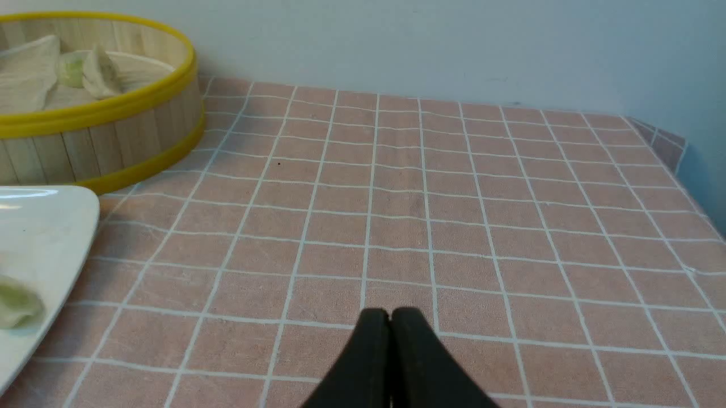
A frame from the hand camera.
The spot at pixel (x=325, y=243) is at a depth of 0.376 metres.
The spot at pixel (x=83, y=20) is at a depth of 0.545 metres.
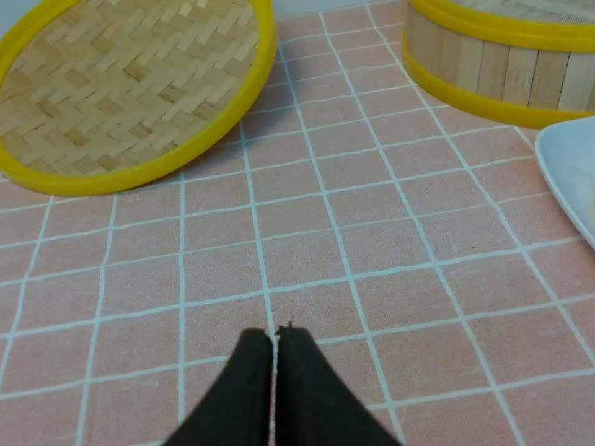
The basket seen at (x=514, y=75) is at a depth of 0.386 metres.
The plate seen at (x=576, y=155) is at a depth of 0.355 metres.
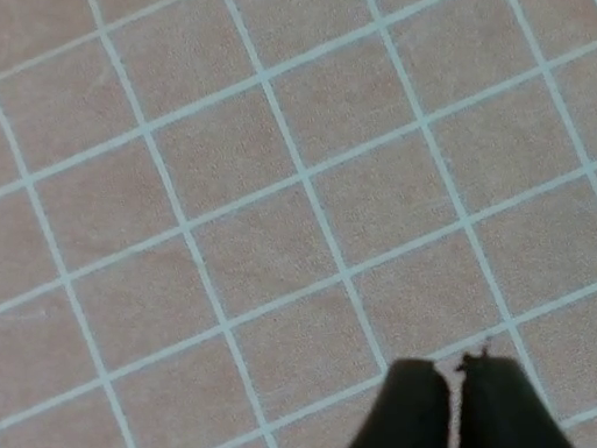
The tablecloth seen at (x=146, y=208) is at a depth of 0.395 metres.
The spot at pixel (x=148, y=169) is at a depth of 0.395 metres.
